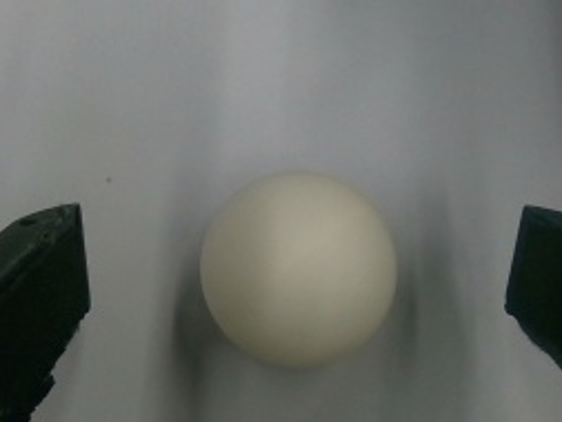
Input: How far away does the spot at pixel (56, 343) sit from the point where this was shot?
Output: The spot at pixel (56, 343) appears at a camera distance of 81 mm.
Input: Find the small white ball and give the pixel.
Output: (296, 267)
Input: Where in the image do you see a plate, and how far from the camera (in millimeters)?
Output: I can't answer that: there isn't a plate in the photo.
